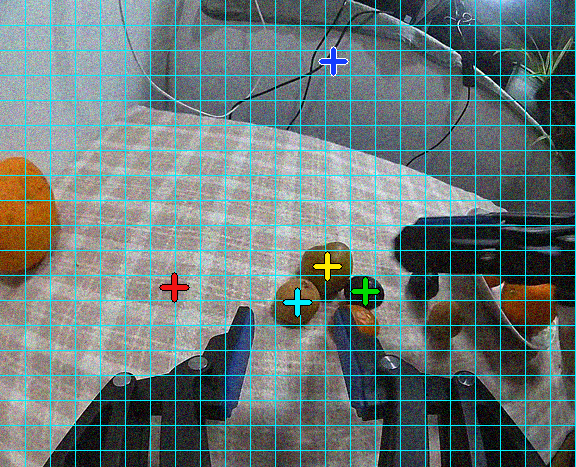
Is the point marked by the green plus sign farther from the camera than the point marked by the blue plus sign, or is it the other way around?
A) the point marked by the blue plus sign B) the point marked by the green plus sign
A) the point marked by the blue plus sign
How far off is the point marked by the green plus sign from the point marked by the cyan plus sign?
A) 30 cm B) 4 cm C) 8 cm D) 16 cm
B) 4 cm
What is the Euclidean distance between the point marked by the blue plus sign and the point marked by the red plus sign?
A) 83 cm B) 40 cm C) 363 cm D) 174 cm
B) 40 cm
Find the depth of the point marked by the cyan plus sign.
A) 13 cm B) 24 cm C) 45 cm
A) 13 cm
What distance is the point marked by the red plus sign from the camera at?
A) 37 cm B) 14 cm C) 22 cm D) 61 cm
B) 14 cm
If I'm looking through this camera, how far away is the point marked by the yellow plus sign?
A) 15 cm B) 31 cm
A) 15 cm
